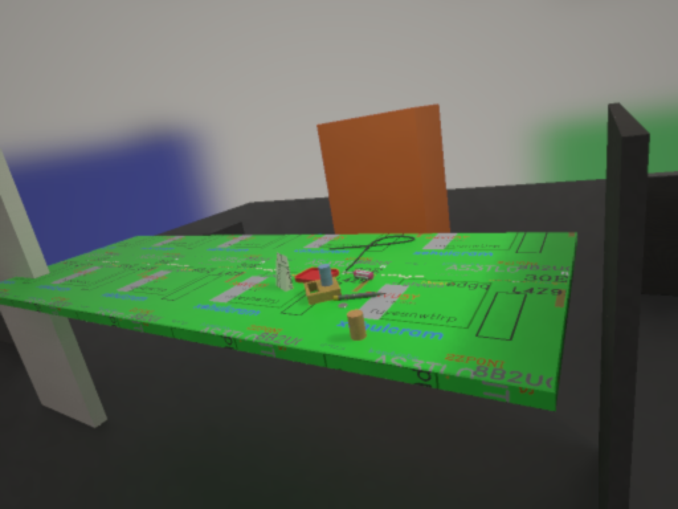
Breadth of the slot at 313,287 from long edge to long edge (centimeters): 2.0
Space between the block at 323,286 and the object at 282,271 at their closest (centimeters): 4.3
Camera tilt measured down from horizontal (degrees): 17
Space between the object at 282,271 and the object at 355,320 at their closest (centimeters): 28.6
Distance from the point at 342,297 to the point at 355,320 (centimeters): 17.2
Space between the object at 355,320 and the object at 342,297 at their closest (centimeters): 13.6
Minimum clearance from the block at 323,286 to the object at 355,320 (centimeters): 16.0
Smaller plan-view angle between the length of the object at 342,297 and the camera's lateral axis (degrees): 7
